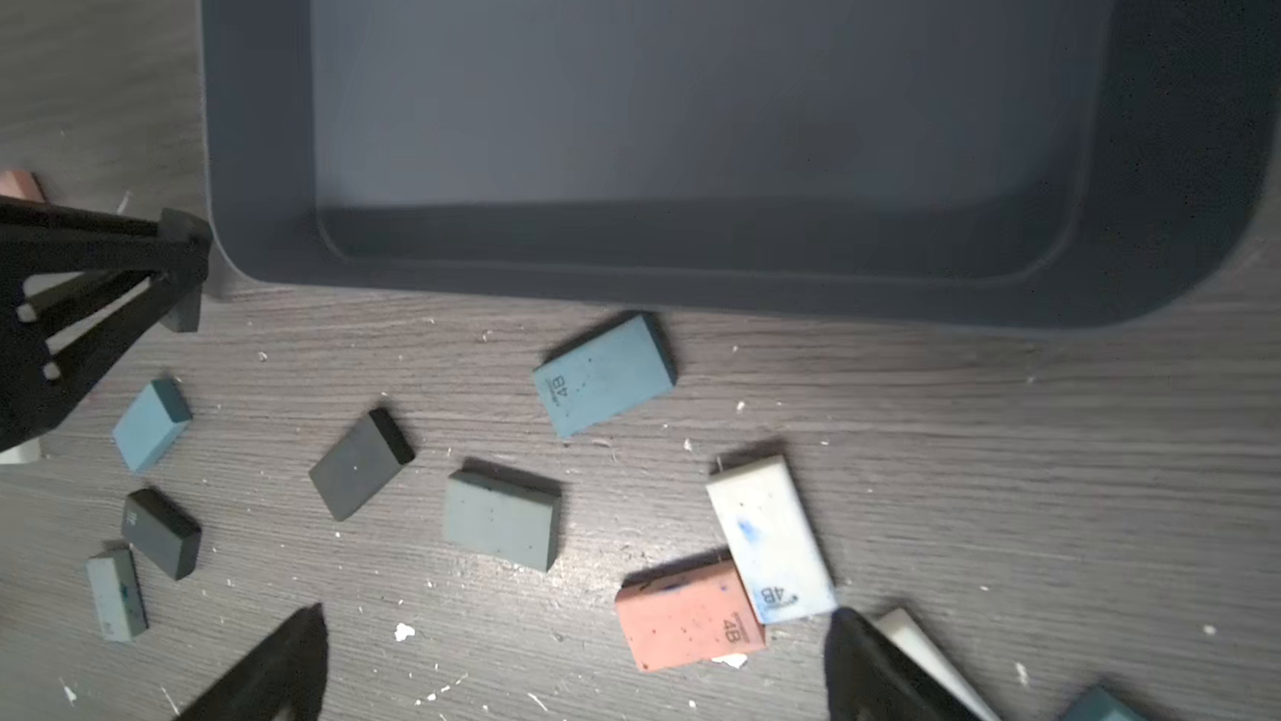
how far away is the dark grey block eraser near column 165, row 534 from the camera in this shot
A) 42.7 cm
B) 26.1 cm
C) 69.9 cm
B

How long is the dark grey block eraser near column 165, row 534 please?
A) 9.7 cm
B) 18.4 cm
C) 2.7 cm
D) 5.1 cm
D

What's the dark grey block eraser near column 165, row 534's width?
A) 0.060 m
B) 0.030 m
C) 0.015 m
B

